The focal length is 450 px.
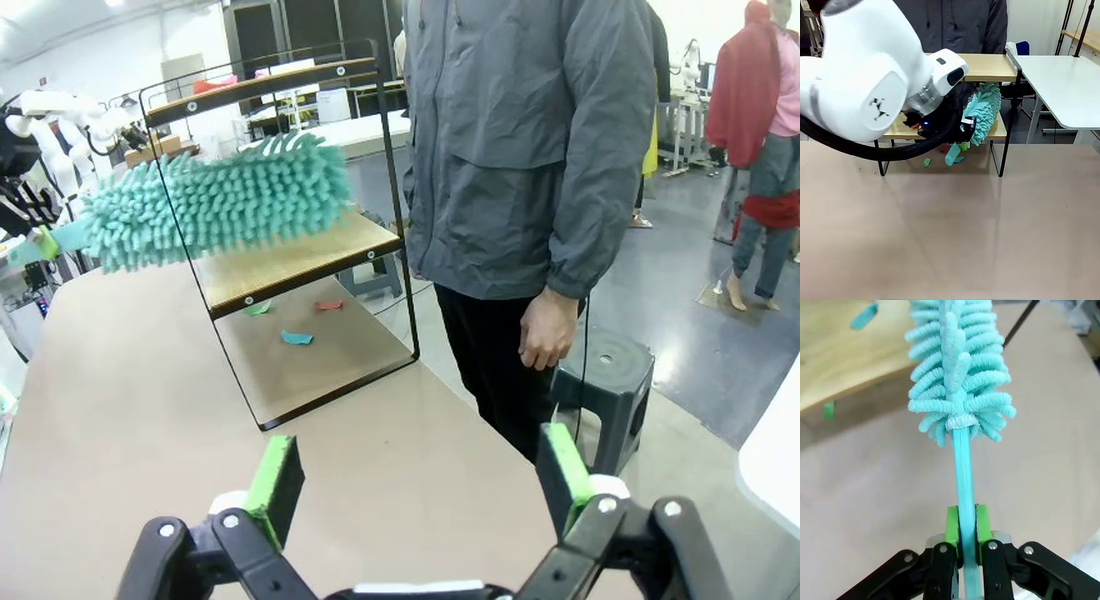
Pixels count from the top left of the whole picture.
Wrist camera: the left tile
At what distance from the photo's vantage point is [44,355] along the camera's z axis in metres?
0.663

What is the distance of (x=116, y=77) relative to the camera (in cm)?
430.9

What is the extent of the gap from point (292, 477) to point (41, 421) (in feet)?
2.091

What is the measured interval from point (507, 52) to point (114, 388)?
70.0cm

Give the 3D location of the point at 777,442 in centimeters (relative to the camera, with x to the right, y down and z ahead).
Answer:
(39.8, 13.7, 33.8)

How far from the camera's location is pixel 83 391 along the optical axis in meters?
0.561

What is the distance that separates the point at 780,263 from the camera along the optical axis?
1.495m

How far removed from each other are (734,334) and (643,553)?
2.022m

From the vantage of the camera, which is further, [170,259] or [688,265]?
[688,265]

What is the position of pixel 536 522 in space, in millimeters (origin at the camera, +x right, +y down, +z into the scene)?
(117, 179, 343)

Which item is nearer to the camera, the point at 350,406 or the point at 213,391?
the point at 350,406

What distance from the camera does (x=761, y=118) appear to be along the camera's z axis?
1249 millimetres

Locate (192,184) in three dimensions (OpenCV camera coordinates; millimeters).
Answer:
(-198, -124, 389)

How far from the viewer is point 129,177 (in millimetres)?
391

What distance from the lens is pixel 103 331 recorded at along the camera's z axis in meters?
0.705

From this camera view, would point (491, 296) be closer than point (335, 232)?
No

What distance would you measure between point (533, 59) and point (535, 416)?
628 mm

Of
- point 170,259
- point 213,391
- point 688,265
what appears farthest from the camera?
point 688,265

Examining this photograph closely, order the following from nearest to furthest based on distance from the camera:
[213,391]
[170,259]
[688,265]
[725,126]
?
[170,259] < [213,391] < [725,126] < [688,265]

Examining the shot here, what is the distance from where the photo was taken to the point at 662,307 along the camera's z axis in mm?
1794

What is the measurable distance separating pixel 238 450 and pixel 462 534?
0.831ft

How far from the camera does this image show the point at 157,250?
0.403 m

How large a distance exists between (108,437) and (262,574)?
0.536 meters
